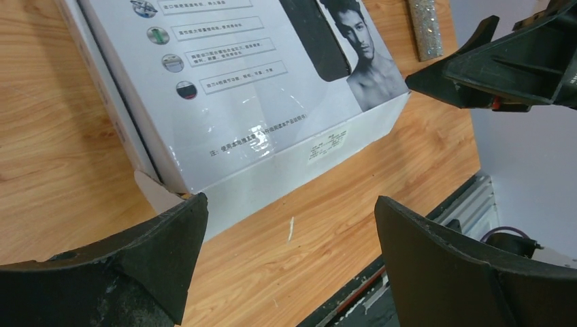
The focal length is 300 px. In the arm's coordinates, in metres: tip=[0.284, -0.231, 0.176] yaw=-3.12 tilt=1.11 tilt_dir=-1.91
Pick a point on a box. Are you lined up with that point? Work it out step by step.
Box: pixel (251, 88)
Going straight down, the gripper lands at: (232, 199)
Gap right in the image ≈ 0.009 m
Gap up in the image ≈ 0.080 m
Image right, in the arm's axes = (cos(yaw), sin(yaw)) = (cos(-3.12), sin(-3.12)) = (-1.000, -0.022)
Image up, in the arm's axes = (-sin(yaw), cos(yaw)) = (0.022, -1.000)
Move = gap right × image right + gap up × image up = 0.009 × (-1.000, -0.022) + 0.080 × (0.022, -1.000) = (-0.007, -0.080) m
New position = tip + move = (0.284, -0.231) + (-0.007, -0.080) = (0.277, -0.311) m
Distance to move = √((-0.007)² + (-0.080)²) = 0.080 m
Lined up (within 0.02 m)? 0.080 ≥ 0.02, so no
